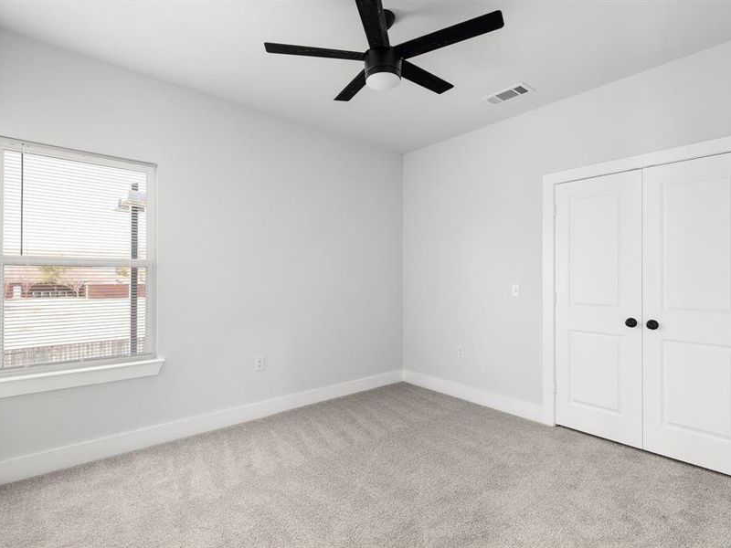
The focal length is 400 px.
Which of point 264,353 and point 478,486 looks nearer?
point 478,486

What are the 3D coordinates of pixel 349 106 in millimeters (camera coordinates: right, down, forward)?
(-137, -1450, 3462)

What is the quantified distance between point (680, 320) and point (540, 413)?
1.31 meters

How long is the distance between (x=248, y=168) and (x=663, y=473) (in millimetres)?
3785

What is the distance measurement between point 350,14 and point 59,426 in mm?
3125

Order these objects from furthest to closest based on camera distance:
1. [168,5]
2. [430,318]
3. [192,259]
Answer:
[430,318]
[192,259]
[168,5]

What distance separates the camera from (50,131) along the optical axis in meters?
2.61

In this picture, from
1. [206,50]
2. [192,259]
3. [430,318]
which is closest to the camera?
[206,50]

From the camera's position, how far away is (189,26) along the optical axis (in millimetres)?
2397

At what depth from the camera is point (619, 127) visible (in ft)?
9.68

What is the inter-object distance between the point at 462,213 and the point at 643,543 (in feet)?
9.65

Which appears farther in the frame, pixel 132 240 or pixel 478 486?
pixel 132 240

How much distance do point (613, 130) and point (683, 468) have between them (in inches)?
94.4

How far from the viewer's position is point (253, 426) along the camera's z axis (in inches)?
132

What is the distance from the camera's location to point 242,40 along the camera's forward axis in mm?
2515

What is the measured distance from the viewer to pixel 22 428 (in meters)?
2.52

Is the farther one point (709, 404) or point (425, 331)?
point (425, 331)

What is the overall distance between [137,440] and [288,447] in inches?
42.7

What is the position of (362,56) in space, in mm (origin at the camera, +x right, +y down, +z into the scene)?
(-16, -1162, 2133)

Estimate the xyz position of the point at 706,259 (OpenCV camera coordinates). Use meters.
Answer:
(2.21, -0.09, 2.55)

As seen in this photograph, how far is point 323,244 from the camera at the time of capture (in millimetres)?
4043

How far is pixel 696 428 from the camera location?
8.54 feet

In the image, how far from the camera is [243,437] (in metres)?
3.12
